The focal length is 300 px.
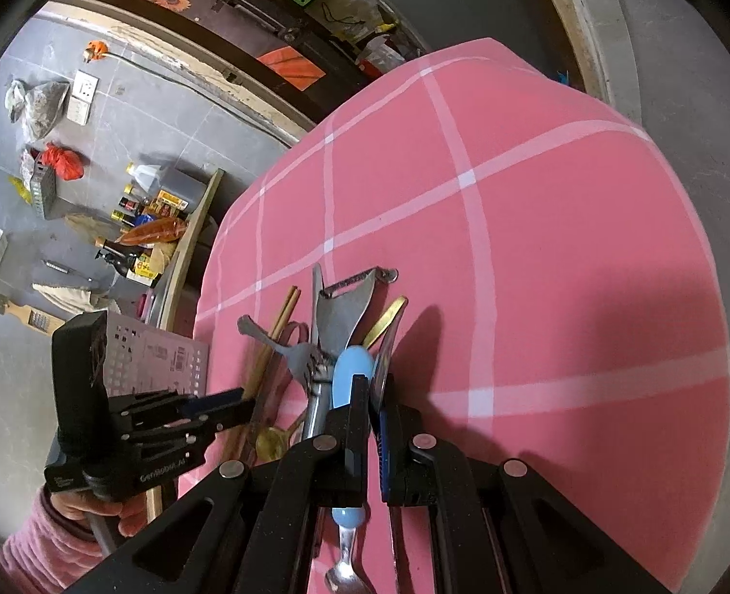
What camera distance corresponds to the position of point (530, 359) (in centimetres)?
8.3

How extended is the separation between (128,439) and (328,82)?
1.434m

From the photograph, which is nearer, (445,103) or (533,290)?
(533,290)

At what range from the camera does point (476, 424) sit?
0.289 ft

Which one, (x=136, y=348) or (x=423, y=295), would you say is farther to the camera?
(x=136, y=348)

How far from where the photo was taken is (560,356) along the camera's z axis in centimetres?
7.7

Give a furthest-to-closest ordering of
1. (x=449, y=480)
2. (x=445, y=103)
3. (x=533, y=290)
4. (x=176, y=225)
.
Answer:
(x=176, y=225) > (x=445, y=103) > (x=533, y=290) > (x=449, y=480)

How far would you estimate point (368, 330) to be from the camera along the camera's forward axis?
14.4cm

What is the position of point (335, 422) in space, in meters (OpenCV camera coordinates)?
(-0.010, 0.042, 0.092)

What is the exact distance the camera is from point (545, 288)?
8.8 centimetres

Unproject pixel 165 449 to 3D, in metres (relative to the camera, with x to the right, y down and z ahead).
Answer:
(-0.103, 0.077, 0.113)

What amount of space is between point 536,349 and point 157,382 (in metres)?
0.328

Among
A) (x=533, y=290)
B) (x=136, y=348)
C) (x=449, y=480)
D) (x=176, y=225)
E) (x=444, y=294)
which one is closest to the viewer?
(x=449, y=480)

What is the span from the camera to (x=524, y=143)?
0.355 ft

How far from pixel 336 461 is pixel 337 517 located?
0.056 meters

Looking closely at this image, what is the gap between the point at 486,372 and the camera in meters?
0.093

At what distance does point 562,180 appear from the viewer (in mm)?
92

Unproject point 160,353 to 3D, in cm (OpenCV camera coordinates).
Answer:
(-22.1, 5.9, 26.3)

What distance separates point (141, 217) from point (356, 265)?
944 millimetres

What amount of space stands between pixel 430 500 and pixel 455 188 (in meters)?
0.128

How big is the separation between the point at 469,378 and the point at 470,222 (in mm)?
65

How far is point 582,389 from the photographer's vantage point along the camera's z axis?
68 mm

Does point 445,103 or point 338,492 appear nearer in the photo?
point 338,492
